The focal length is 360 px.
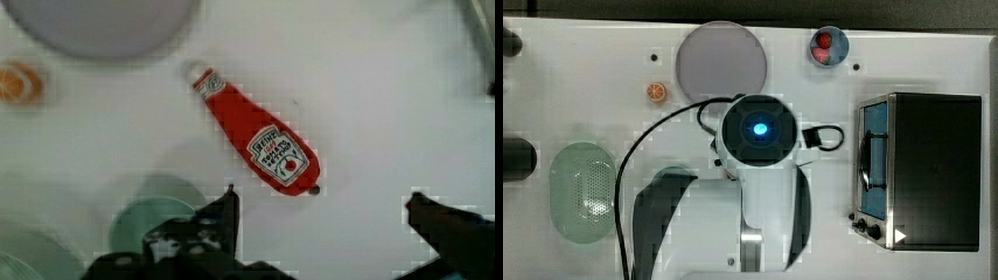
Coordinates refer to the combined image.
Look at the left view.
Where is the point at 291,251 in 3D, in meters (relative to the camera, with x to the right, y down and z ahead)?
(0.047, 0.143, 0.447)

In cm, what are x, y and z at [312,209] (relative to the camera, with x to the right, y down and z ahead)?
(7.5, 9.3, 45.6)

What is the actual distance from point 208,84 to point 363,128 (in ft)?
0.690

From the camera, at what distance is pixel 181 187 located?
0.468m

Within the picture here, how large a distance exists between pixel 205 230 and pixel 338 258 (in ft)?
1.204

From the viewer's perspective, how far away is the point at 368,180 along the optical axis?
460 mm

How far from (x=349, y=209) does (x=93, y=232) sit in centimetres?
32.6

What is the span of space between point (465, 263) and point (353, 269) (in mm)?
337

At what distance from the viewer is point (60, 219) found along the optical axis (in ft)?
1.514

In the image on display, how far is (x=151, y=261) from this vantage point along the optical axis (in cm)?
10.0

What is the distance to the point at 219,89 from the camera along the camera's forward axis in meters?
0.433

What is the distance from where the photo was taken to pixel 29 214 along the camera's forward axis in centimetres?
46.0

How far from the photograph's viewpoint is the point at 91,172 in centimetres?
46.9

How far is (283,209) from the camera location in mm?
459
